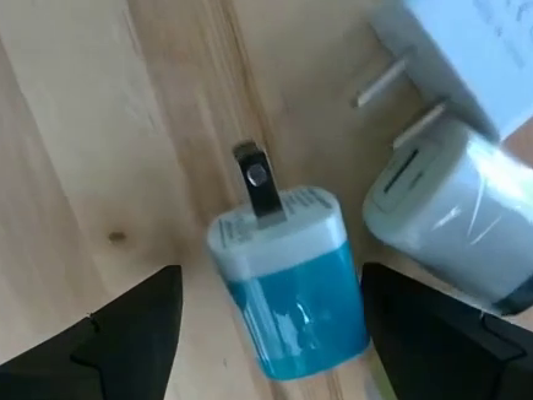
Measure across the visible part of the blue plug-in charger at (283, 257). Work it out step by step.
Physical span ≈ 2.7 cm
Edge pixels: (225, 283), (344, 230)
Apparent span = sqrt((344 - 225)^2 + (283 - 230)^2) = 130 px
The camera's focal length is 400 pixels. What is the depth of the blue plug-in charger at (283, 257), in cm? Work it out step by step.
Distance from the camera = focal length * physical span / apparent span = 400 * 2.7 / 130 = 8.3 cm
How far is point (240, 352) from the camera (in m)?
0.12
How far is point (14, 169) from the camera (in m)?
0.10
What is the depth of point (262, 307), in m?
0.08
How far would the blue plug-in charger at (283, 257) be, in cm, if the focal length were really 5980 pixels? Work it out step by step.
Distance from the camera = focal length * physical span / apparent span = 5980 * 2.7 / 130 = 124.2 cm
